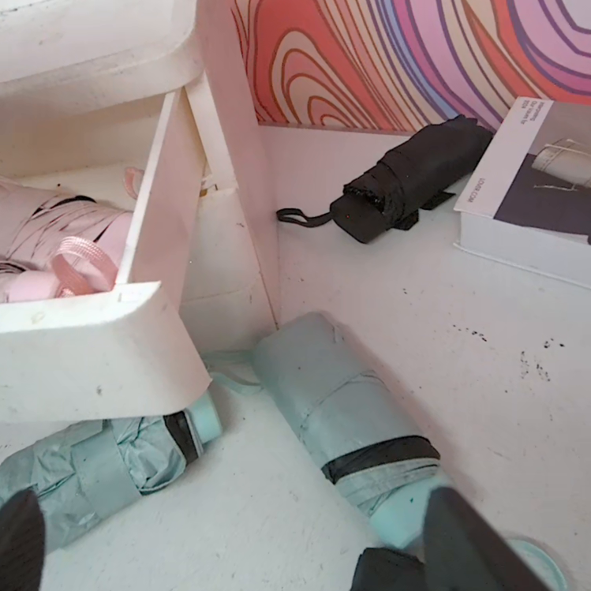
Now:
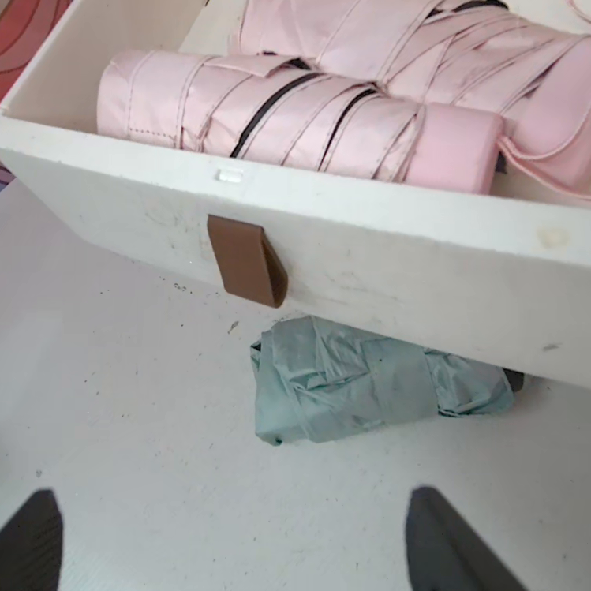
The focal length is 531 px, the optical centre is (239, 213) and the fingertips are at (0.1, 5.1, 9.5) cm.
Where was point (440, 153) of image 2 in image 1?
[22, 293]
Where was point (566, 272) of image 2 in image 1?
[47, 334]
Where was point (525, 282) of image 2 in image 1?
[40, 347]
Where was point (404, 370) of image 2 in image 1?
[104, 462]
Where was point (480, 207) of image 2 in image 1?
[6, 310]
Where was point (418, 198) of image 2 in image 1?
out of view
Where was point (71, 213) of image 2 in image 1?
out of view
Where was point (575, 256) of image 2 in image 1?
[47, 324]
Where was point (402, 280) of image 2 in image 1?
out of view
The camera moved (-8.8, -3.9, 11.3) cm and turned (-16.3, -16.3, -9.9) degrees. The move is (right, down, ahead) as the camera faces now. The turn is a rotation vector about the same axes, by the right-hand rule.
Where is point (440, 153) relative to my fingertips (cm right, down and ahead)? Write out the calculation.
Match in image 1: (22, 293)
Lens distortion: small
With the camera's turn undone = (22, 293) rotated by (16.3, 16.3, 9.9) degrees = (186, 117)
Shift in x = 186 - 440 = -254 px
Pixels from centre = 186 - 239 = -53 px
Depth = (focal length * move right - pixels from centre * move ahead) / shift = (531 * (-8.8) - (-53) * 11.3) / (-254) = (-4672.8 - (-598.9)) / (-254) = -4073.9 / (-254) = 16.0 cm
Right of the camera = (x - centre x) * depth / focal length = (440 - 239) * 16.0 / 531 = 6.1 cm
Down from the camera = (y - centre y) * depth / focal length = (153 - 213) * 16.0 / 531 = -1.8 cm
From the fingertips = (right, down, depth) - fingertips = (6.1, -1.8, 16.0) - (0.1, 5.1, 9.5) = (6.0, -6.9, 6.5) cm
If I closed now, would that point be between the fingertips? no
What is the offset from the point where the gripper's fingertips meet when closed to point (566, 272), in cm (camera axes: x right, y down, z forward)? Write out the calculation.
Match in image 1: (47, 334)
Lens distortion: small
With the camera's turn undone = (47, 334) rotated by (16.3, 16.3, 9.9) degrees = (204, 159)
Shift in x = 204 - 566 = -362 px
Pixels from centre = 204 - 239 = -35 px
Depth = (focal length * move right - pixels from centre * move ahead) / shift = (531 * (-8.8) - (-35) * 11.3) / (-362) = (-4672.8 - (-395.5)) / (-362) = -4277.3 / (-362) = 11.8 cm
Right of the camera = (x - centre x) * depth / focal length = (566 - 239) * 11.8 / 531 = 7.3 cm
Down from the camera = (y - centre y) * depth / focal length = (272 - 213) * 11.8 / 531 = 1.3 cm
From the fingertips = (right, down, depth) - fingertips = (7.3, 1.3, 11.8) - (0.1, 5.1, 9.5) = (7.2, -3.8, 2.3) cm
If I closed now, would that point be between the fingertips? no
